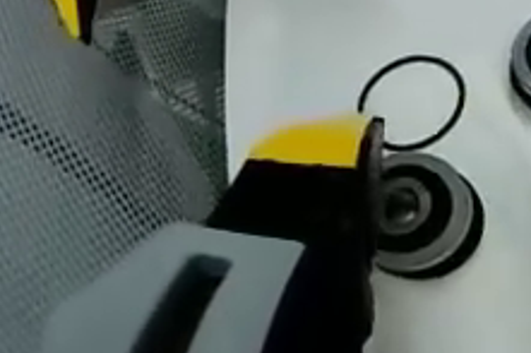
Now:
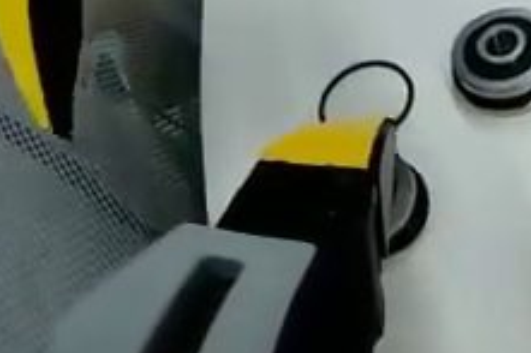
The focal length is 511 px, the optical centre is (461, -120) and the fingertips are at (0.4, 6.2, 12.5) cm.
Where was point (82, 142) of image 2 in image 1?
[94, 129]
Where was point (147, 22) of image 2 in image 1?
[170, 0]
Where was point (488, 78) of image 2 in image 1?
out of view
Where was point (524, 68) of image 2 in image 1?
out of view
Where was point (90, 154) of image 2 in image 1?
[99, 144]
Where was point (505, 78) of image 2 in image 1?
out of view
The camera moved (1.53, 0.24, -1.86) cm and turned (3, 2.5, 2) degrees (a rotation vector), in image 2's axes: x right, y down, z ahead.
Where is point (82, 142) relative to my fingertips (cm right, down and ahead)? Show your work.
In image 1: (94, 129)
Lens distortion: too large to triangulate
Depth: about 17.7 cm
Right of the camera: about -18.9 cm
Down from the camera: about 13.2 cm
From the fingertips = (right, down, depth) - fingertips = (-18.9, 13.2, 17.7) - (0.4, 6.2, 12.5) = (-19.3, 7.0, 5.2) cm
Would closing now pinch that exact spot? no
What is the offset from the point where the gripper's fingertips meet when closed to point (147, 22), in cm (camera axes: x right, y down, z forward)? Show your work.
In image 1: (170, 0)
Lens distortion: too large to triangulate
Depth: about 26.8 cm
Right of the camera: about -19.7 cm
Down from the camera: about 9.0 cm
From the fingertips = (right, down, depth) - fingertips = (-19.7, 9.0, 26.8) - (0.4, 6.2, 12.5) = (-20.1, 2.8, 14.3) cm
Would closing now pinch that exact spot? no
